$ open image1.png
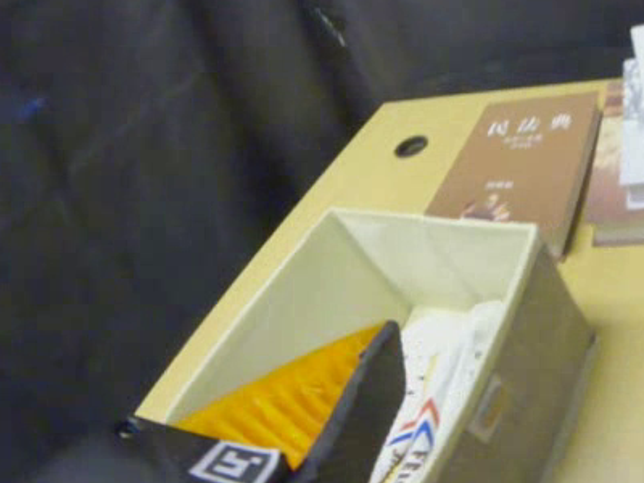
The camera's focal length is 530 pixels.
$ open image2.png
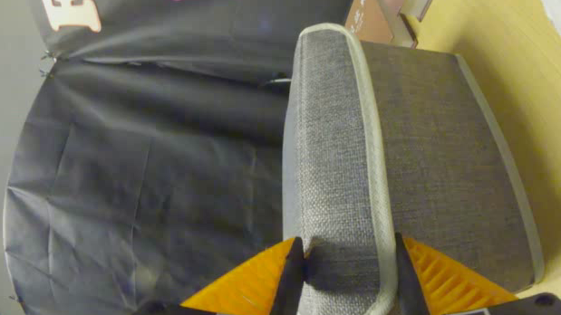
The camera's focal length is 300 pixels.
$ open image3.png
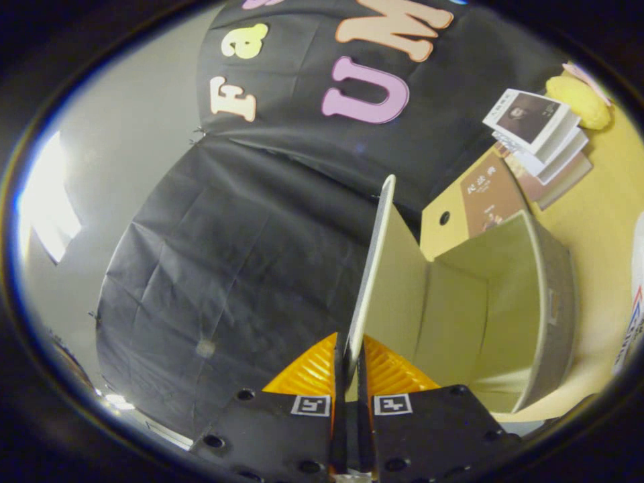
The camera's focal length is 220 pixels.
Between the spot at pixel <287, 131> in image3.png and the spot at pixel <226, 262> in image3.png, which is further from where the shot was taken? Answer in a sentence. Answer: Of the spot at pixel <226, 262> in image3.png and the spot at pixel <287, 131> in image3.png, the one sitting further away is the spot at pixel <287, 131> in image3.png.
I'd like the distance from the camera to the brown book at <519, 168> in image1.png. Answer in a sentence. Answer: Seen from the camera, the brown book at <519, 168> in image1.png lies at a depth of 0.552 m.
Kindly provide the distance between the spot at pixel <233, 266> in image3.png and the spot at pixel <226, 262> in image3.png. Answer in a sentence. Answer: A string stretched from the spot at pixel <233, 266> in image3.png to the spot at pixel <226, 262> in image3.png would measure 0.039 m.
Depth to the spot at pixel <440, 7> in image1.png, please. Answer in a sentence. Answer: The spot at pixel <440, 7> in image1.png lies at roughly 0.867 m from the camera.
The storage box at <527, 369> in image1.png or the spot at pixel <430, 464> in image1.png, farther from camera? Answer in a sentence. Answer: Looking at the storage box at <527, 369> in image1.png and the spot at pixel <430, 464> in image1.png, the one further back is the storage box at <527, 369> in image1.png.
